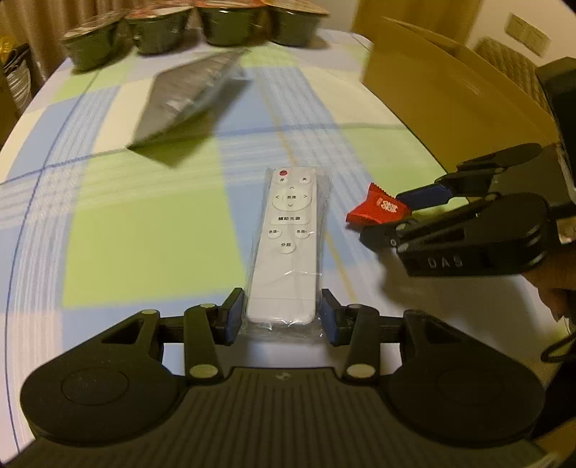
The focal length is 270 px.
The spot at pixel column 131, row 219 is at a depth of 20cm.
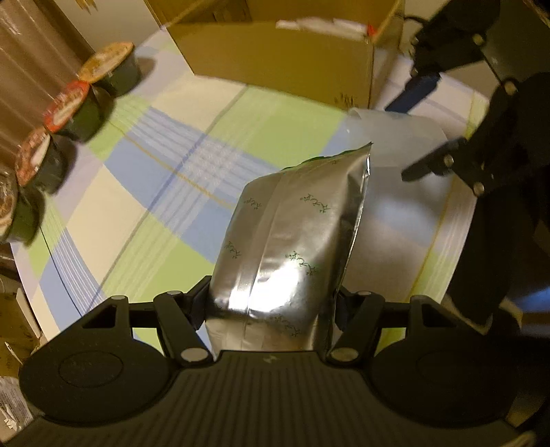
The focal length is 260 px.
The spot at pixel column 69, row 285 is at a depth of 33cm.
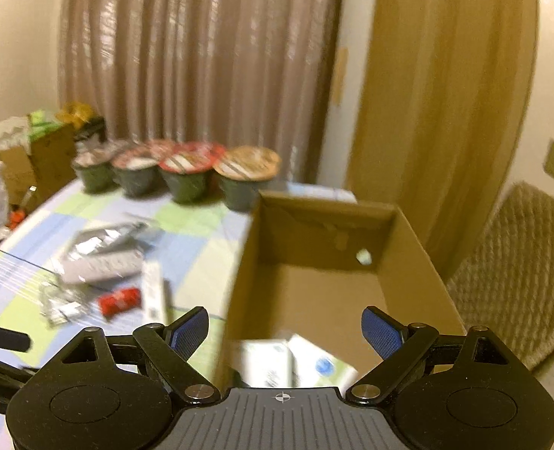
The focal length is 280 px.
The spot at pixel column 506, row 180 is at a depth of 64cm.
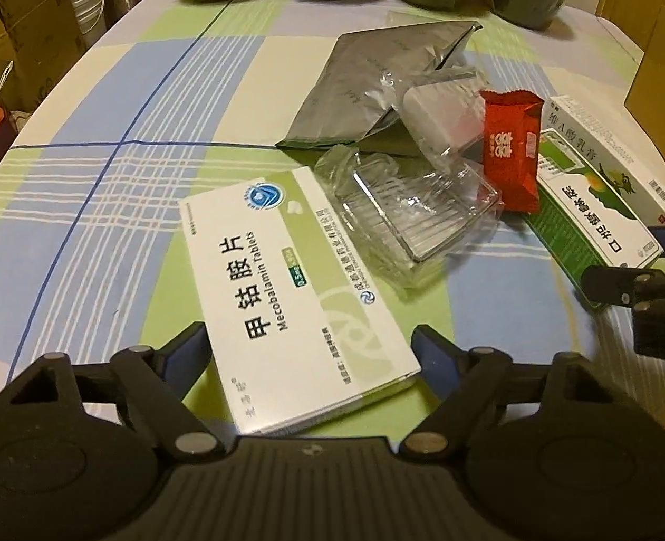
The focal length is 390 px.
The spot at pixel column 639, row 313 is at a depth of 11cm.
